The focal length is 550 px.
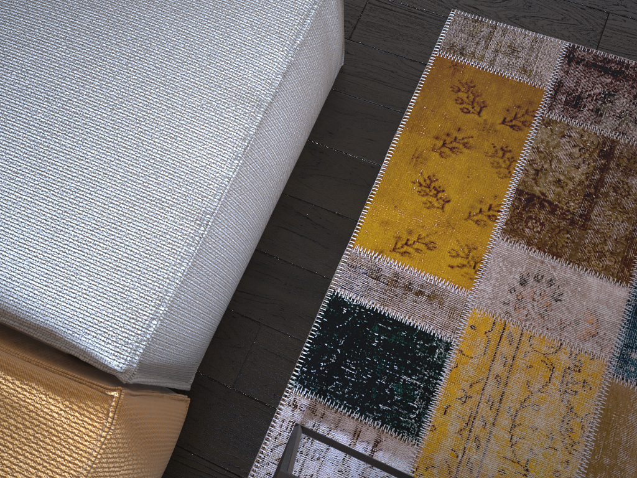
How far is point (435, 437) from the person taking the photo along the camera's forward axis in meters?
1.11

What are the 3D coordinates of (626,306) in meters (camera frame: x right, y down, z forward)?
(0.65, 0.13, 1.16)

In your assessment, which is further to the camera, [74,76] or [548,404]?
[548,404]

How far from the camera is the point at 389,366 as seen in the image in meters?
1.16

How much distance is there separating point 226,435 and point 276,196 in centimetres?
51

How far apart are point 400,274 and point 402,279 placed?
11 millimetres

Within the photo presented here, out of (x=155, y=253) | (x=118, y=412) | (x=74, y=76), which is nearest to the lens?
(x=118, y=412)

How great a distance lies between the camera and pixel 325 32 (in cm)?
112

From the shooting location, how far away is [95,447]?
0.82 meters

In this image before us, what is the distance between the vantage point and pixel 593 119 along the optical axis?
4.25 ft

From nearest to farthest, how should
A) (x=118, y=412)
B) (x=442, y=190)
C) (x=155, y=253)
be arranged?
(x=118, y=412)
(x=155, y=253)
(x=442, y=190)

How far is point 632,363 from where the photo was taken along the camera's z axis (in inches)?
44.3

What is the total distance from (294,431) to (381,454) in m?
0.19

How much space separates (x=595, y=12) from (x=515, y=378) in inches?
37.1

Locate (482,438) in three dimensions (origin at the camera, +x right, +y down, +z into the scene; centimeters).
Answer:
(33, 39, 110)

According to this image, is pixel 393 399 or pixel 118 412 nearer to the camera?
pixel 118 412

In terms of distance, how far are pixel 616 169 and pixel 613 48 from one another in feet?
1.09

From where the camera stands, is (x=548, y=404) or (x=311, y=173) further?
(x=311, y=173)

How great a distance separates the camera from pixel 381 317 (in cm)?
119

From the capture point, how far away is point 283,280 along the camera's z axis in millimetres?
1244

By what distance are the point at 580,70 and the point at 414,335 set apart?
0.77 meters

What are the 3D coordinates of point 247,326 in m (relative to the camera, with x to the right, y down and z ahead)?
(-0.16, 0.19, 1.22)

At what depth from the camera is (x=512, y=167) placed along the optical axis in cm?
127
